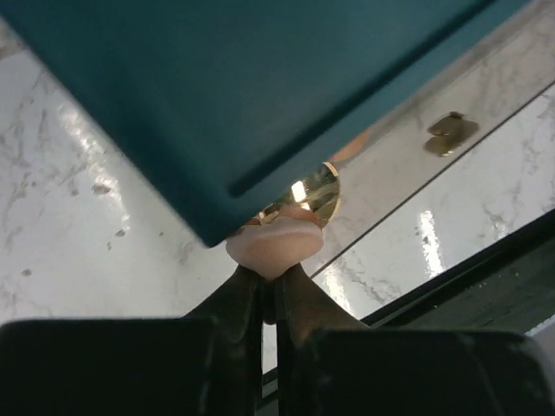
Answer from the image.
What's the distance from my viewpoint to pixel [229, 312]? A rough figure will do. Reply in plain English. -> Estimated at 82 millimeters.
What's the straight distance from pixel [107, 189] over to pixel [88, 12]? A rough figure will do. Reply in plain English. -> It's about 186 millimeters.
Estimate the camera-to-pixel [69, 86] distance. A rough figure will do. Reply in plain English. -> The depth is 85 millimeters.
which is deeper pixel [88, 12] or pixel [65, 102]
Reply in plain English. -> Pixel [65, 102] is the farther one.
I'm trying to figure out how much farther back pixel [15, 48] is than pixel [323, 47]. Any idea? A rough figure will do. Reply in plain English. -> Roughly 105 millimeters farther from the camera.
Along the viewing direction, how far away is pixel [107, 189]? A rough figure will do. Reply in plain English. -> Somewhere near 251 millimeters.
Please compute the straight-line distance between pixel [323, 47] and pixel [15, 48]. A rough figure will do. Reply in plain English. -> Roughly 195 millimeters.
